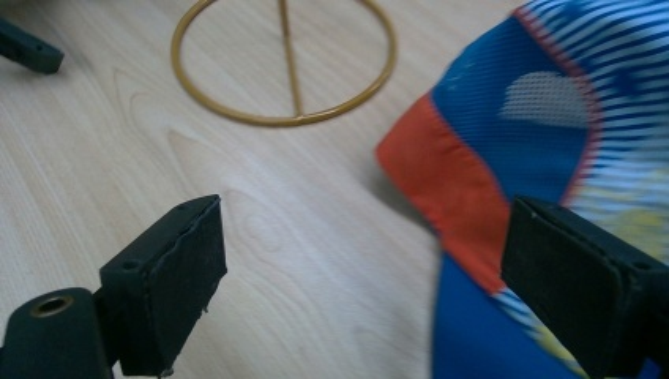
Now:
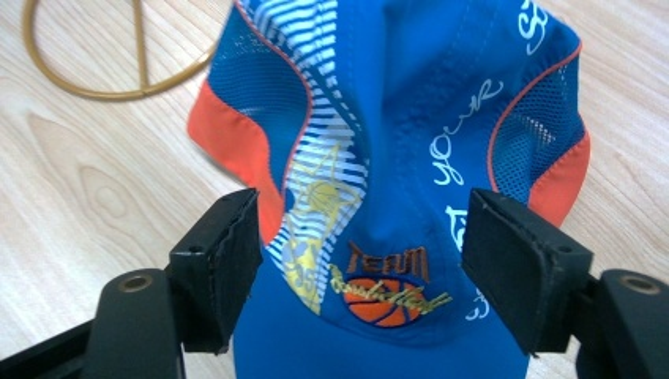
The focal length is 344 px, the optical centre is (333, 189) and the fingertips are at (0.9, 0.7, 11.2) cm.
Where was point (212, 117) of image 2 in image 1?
[422, 142]
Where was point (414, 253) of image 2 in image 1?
out of view
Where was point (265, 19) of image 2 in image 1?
[595, 26]
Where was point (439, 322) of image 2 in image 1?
out of view
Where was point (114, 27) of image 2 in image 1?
[263, 59]
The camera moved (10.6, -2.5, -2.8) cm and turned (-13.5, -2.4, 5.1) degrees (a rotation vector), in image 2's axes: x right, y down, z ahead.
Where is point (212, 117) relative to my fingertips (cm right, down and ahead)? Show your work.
Same point in image 1: (422, 142)
Lens distortion: small
Corrected for the turn = (422, 142) rotated by (13.5, 2.4, -5.1) degrees = (435, 45)
Disparity in x = 435 - 212 = 223 px
Pixels from centre = 435 - 333 = 102 px
Depth = (focal length * move right - pixels from centre * move ahead) / disparity = (344 * 10.6 - 102 * (-2.8)) / 223 = (3646.4 - (-285.6)) / 223 = 3932 / 223 = 17.6 cm
Right of the camera = (x - centre x) * depth / focal length = (212 - 333) * 17.6 / 344 = -6.2 cm
Down from the camera = (y - centre y) * depth / focal length = (117 - 189) * 17.6 / 344 = -3.7 cm
Offset = (right, down, depth) - fingertips = (-6.2, -3.7, 17.6) - (0.9, 0.7, 11.2) = (-7.1, -4.4, 6.4) cm
Between the fingers? no
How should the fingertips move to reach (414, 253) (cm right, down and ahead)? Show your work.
Same point in image 1: out of view, so can't triangulate
Depth: about 12.4 cm
Right of the camera = (x - centre x) * depth / focal length = (414 - 333) * 12.4 / 344 = 2.9 cm
Down from the camera = (y - centre y) * depth / focal length = (253 - 189) * 12.4 / 344 = 2.3 cm
Offset = (right, down, depth) - fingertips = (2.9, 2.3, 12.4) - (0.9, 0.7, 11.2) = (2.0, 1.6, 1.2) cm
Between the fingers? no
